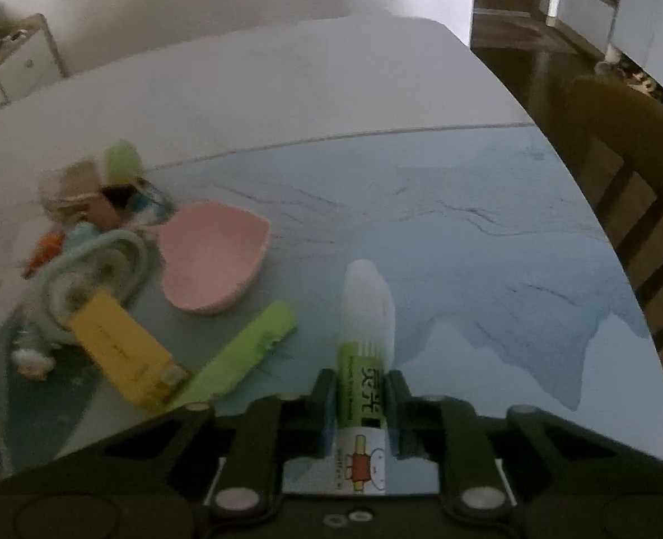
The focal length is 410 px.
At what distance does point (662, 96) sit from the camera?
1482 millimetres

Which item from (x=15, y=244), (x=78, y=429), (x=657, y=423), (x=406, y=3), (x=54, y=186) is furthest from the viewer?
(x=406, y=3)

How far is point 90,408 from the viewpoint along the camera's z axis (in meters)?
0.194

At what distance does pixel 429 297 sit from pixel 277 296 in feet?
0.266

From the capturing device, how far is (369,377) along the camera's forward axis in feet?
0.462

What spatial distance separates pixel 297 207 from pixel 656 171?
0.318 m

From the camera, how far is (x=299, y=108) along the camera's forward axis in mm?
339

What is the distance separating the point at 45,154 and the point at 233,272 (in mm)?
332

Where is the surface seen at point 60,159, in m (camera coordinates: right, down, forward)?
(-0.280, -0.113, 0.353)

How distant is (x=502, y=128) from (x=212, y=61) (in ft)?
1.080

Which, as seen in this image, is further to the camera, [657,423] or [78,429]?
[78,429]

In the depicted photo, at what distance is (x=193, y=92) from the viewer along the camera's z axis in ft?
1.264

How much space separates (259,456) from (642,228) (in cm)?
42.1

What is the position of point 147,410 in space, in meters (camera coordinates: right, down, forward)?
(-0.085, 0.063, 0.170)

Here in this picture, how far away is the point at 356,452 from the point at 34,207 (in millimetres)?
360

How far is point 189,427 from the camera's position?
81mm

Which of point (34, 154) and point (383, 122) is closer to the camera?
point (383, 122)

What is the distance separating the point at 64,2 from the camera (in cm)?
84.9

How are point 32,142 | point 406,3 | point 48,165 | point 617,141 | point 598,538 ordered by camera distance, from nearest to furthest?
point 598,538 → point 617,141 → point 48,165 → point 32,142 → point 406,3

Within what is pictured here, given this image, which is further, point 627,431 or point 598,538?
point 627,431

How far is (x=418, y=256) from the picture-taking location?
9.13 inches

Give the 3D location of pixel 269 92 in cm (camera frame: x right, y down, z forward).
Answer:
(-6.0, -16.5, 36.4)

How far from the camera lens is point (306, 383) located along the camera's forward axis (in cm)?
19.3
